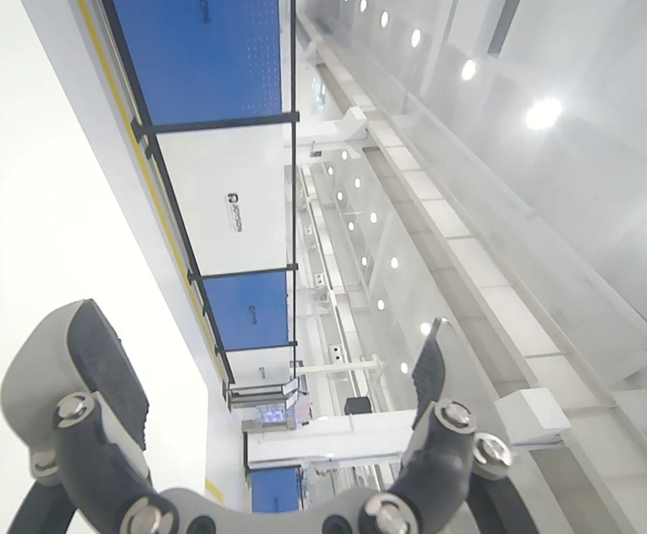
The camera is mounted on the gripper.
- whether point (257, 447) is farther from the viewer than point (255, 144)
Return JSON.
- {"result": true}
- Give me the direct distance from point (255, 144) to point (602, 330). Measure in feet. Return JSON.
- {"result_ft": 10.1}
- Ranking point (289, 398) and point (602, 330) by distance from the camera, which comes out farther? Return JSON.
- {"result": "point (289, 398)"}
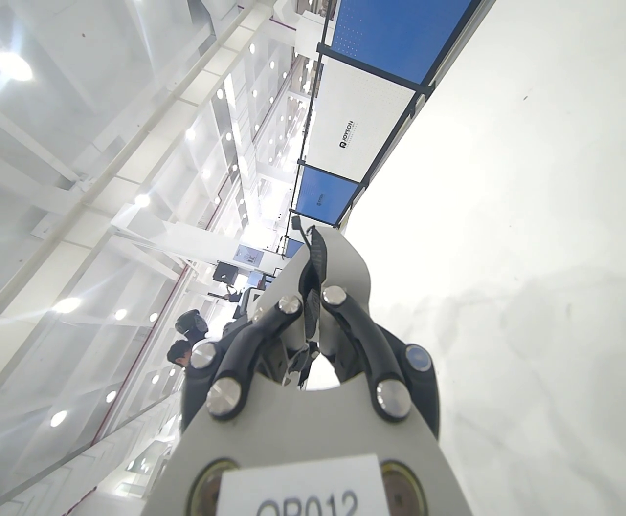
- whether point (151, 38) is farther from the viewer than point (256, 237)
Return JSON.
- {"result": false}
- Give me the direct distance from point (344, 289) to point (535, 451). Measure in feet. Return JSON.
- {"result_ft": 0.4}
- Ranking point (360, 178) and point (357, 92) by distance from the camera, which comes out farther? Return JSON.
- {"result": "point (360, 178)"}
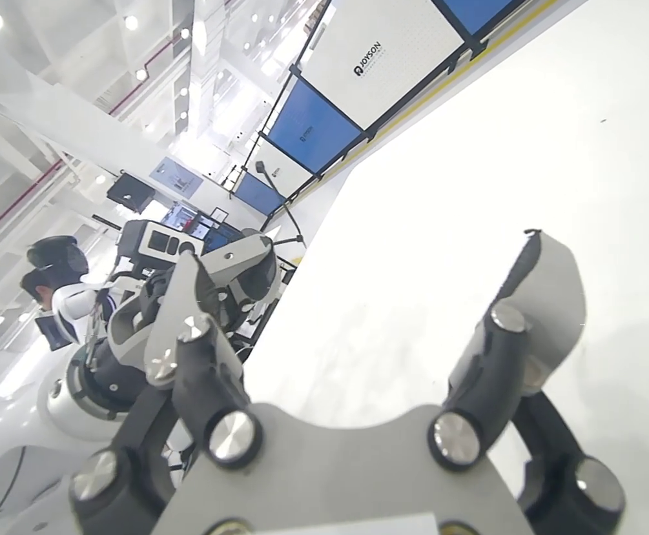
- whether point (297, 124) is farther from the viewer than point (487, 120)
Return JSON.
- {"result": true}
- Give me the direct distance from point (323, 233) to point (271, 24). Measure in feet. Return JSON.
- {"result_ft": 23.1}
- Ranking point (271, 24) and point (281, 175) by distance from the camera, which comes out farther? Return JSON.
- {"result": "point (271, 24)"}
